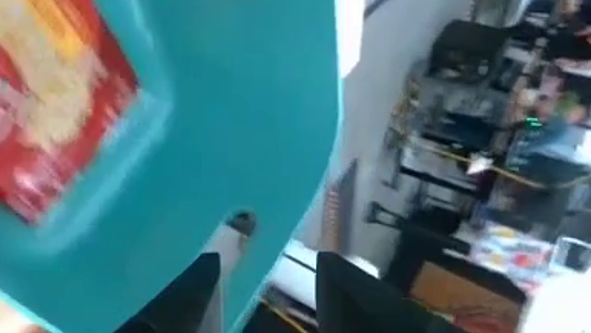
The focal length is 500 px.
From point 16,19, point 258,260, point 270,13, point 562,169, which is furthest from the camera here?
point 562,169

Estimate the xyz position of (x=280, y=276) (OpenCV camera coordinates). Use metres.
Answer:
(-0.088, 0.579, 2.589)

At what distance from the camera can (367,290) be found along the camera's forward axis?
85mm

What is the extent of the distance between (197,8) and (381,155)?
4.30 m

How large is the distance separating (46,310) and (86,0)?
0.492 feet

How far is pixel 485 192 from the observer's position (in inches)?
185.10

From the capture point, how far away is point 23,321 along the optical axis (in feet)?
0.91

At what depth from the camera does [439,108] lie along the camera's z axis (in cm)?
502.7

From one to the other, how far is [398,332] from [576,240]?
206.06 inches

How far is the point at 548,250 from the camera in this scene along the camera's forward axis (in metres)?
4.51

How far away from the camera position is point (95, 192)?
0.29 m

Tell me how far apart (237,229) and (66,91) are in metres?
0.12

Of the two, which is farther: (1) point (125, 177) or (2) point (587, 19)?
(2) point (587, 19)

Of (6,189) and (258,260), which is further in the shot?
(258,260)

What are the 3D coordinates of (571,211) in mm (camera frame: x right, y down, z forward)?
(2380, 396, 4654)

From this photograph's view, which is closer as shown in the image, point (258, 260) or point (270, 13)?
point (270, 13)

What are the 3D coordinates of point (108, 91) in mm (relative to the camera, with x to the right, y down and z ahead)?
(-103, -42, 263)

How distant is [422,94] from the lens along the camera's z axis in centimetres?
483.4

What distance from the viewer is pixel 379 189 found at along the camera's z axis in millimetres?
4836

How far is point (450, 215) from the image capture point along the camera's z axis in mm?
5291

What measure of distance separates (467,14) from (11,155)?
5.75m

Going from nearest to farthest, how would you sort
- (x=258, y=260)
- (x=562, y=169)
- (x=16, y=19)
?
(x=16, y=19) → (x=258, y=260) → (x=562, y=169)

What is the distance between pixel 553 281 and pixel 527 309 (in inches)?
13.42
